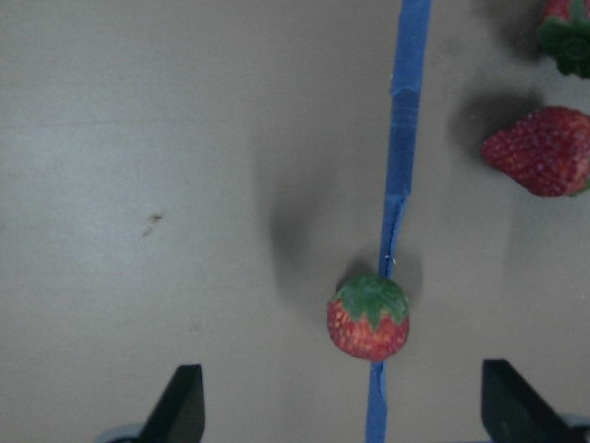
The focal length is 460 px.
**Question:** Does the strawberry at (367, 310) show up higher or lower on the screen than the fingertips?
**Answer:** higher

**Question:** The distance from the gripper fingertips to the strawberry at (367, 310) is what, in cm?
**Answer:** 2.4 cm

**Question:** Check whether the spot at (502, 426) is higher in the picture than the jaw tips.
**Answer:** no

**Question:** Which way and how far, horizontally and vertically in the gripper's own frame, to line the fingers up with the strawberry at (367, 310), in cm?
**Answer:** 1.1 cm right and 2.0 cm up

